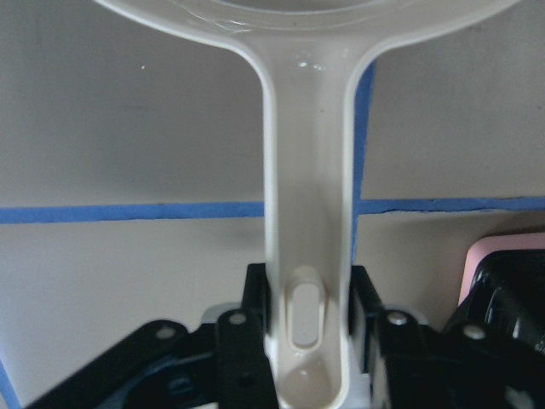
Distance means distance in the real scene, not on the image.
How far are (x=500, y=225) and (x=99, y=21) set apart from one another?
0.233 meters

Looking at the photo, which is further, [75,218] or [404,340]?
[75,218]

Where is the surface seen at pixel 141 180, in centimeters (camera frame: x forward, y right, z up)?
(20.2, -6.9, 1.2)

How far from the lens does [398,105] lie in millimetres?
198

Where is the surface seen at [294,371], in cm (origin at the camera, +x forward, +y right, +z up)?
(15.4, 0.7, -6.6)

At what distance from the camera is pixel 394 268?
23.0 centimetres

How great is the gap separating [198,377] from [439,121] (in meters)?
0.168

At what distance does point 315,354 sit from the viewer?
15.4cm

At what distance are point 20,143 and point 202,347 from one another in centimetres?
15.4

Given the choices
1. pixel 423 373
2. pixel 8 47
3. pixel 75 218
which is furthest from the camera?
pixel 75 218

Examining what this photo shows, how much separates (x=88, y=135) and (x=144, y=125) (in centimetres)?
2.8

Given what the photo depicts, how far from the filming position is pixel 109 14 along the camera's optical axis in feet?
0.573

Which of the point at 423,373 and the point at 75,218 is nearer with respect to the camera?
the point at 423,373

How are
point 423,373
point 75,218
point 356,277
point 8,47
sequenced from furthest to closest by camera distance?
point 75,218, point 8,47, point 356,277, point 423,373

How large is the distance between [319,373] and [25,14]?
0.198 meters

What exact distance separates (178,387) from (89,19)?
16.0 centimetres

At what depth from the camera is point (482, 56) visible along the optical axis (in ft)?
0.630

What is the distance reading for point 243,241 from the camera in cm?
21.8

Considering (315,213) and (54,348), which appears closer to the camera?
(315,213)

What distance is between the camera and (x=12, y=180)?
0.649ft

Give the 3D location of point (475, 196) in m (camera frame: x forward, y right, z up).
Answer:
(0.218, 0.110, 0.004)

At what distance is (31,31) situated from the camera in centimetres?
17.5

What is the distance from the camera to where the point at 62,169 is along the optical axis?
198mm
